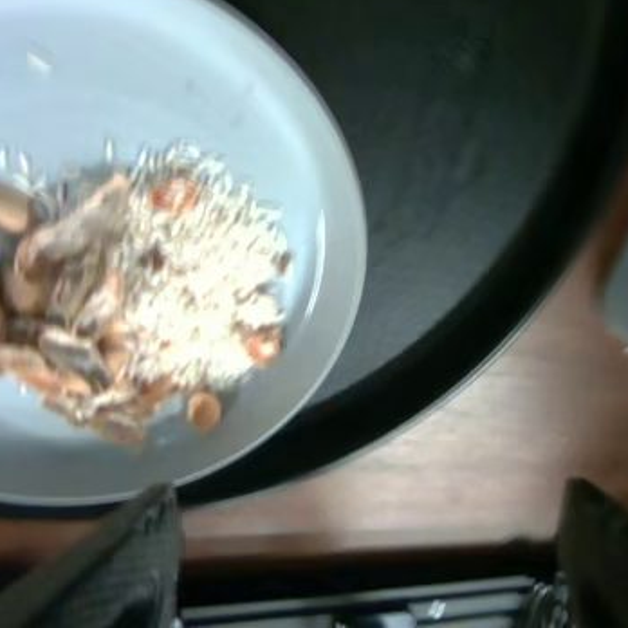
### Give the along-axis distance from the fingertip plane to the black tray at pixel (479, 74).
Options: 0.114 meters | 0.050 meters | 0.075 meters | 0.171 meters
0.171 meters

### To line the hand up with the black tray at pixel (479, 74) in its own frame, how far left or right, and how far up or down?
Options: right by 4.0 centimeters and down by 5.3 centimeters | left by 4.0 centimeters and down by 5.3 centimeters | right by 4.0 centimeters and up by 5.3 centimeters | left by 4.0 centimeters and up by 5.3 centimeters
right by 4.0 centimeters and up by 5.3 centimeters

